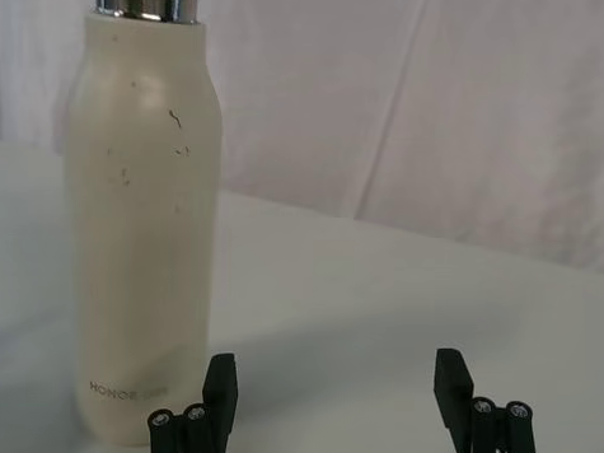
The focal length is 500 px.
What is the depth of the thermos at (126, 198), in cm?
20.9
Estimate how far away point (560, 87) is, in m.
0.52
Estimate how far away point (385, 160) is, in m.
0.58
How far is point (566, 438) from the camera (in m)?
0.30
